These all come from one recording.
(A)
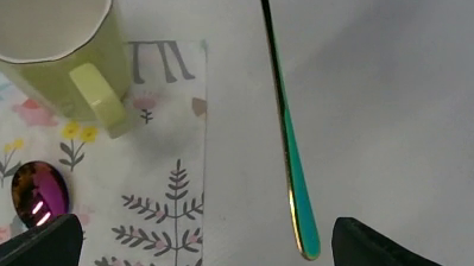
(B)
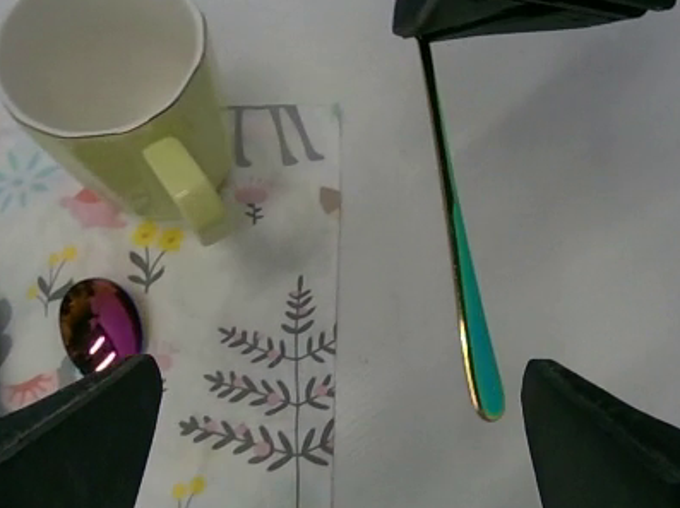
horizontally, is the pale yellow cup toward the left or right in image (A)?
left
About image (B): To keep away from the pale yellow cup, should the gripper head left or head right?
right
